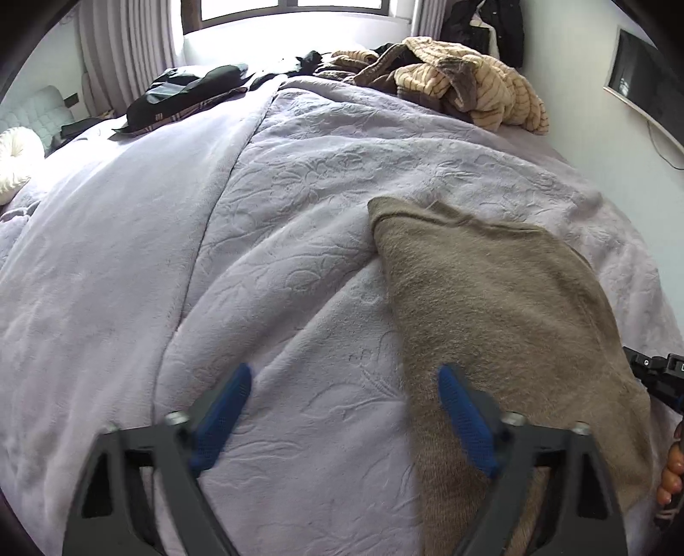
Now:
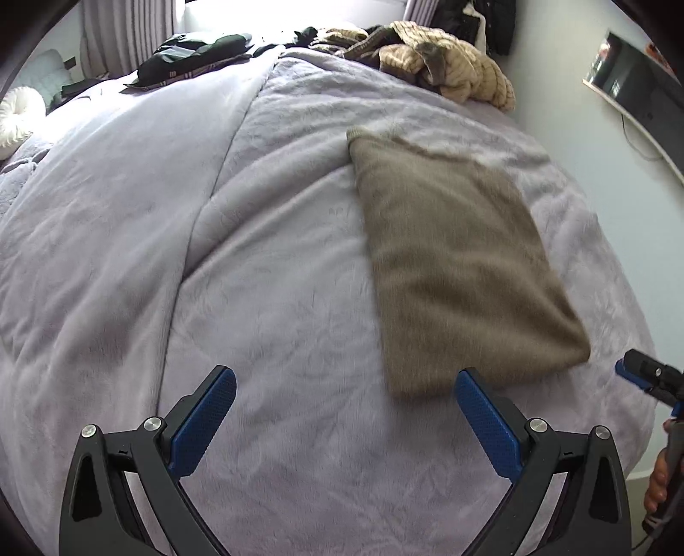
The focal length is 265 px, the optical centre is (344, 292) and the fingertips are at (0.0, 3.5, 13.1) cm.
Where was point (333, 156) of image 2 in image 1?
[350, 248]
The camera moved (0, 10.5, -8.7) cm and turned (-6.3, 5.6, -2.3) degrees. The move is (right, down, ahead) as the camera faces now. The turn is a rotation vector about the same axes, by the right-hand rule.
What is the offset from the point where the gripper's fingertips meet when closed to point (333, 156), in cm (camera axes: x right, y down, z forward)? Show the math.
Match in image 1: (350, 248)
Lens distortion: too large to triangulate
Depth ≈ 28.3 cm
Right of the camera ≈ -1.2 cm
Down from the camera ≈ -16.1 cm
From the fingertips = (right, down, depth) - fingertips = (-1.2, -16.1, 28.3) - (0.0, 3.5, 13.1) = (-1.2, -19.6, 15.2) cm
Between the fingers? no
